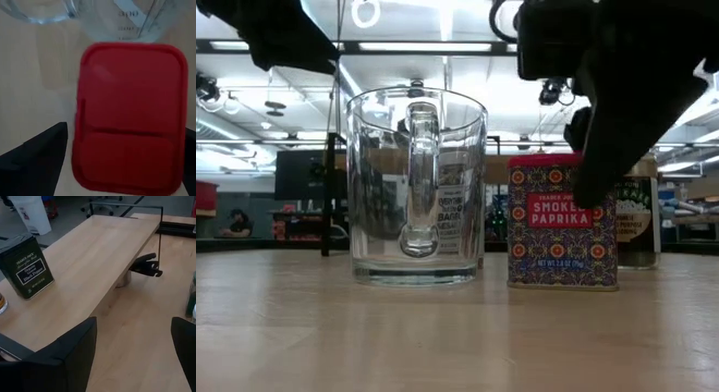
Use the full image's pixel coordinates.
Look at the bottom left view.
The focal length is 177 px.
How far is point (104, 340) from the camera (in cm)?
37.8
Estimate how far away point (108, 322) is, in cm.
40.8
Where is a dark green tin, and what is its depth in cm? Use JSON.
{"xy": [24, 265], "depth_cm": 24.5}
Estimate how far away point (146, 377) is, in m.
0.313
